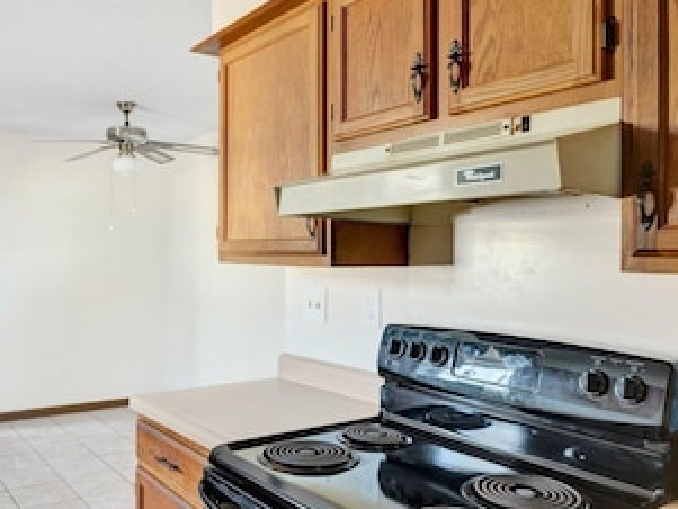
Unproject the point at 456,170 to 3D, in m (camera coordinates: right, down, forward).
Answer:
(0.20, -0.15, 1.22)

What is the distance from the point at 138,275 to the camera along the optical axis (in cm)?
555

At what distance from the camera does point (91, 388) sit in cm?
531

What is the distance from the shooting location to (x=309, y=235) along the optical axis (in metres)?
1.81

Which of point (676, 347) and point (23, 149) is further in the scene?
point (23, 149)

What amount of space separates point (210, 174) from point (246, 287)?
101 centimetres

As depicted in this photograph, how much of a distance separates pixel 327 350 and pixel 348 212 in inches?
28.7

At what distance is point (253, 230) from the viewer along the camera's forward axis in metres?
2.04

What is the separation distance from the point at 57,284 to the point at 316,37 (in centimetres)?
410

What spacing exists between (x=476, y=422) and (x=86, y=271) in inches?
175

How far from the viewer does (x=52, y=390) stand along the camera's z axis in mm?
5096

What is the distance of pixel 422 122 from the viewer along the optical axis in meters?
1.51

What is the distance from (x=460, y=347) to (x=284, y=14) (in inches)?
42.3

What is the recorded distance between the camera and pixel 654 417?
1.28m

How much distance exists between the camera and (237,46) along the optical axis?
215 centimetres

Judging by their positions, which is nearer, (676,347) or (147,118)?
(676,347)

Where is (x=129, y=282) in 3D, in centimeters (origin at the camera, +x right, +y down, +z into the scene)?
(-183, 25, 550)

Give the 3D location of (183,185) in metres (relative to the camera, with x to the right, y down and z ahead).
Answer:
(-1.33, -0.58, 5.44)

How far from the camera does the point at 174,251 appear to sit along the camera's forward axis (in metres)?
5.57

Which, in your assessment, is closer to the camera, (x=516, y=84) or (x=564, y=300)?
(x=516, y=84)

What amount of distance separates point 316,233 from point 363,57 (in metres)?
0.47

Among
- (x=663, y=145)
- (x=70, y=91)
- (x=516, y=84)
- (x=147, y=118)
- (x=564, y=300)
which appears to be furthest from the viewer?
(x=147, y=118)

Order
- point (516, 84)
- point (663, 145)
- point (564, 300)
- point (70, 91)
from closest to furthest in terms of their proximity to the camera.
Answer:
point (663, 145)
point (516, 84)
point (564, 300)
point (70, 91)
